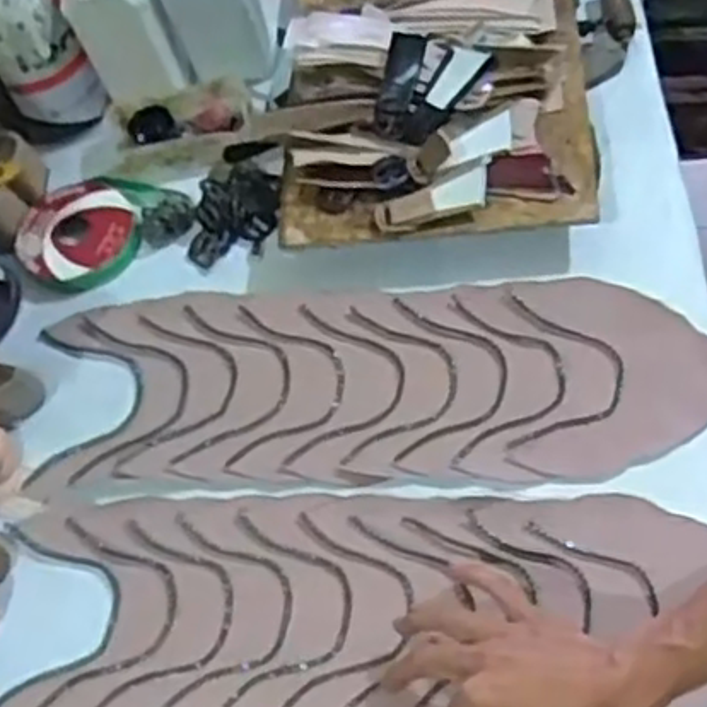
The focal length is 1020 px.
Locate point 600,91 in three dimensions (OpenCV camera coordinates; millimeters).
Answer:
(227, -242, 913)

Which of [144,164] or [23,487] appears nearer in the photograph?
[23,487]

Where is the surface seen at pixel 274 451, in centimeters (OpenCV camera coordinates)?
(-5.8, 7.4, 79.4)

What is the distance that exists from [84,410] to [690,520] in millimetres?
480

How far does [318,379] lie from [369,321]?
6.3cm

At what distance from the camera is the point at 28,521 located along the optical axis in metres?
0.813

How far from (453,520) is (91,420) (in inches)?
11.96

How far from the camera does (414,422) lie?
2.586ft

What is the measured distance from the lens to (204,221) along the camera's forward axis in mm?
910

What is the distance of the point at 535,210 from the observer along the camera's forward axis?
0.808 meters

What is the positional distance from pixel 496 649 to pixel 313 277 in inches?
14.74

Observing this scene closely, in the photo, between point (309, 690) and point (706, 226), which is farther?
point (706, 226)

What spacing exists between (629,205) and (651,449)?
0.223 meters

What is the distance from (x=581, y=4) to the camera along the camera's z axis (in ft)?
3.265

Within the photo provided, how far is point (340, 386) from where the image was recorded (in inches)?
32.05

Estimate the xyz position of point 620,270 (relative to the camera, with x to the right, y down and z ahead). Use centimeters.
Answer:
(21.8, -6.8, 81.0)

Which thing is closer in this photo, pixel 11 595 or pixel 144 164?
pixel 11 595

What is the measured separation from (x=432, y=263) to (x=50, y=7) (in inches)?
14.94

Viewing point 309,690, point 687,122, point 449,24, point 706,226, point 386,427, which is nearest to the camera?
point 309,690

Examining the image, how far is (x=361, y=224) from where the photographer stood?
0.832 metres

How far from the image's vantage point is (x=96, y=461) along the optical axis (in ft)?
2.705

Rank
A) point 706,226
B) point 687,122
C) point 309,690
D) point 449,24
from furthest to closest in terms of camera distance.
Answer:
point 706,226 → point 687,122 → point 449,24 → point 309,690

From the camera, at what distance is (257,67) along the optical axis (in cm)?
96.5
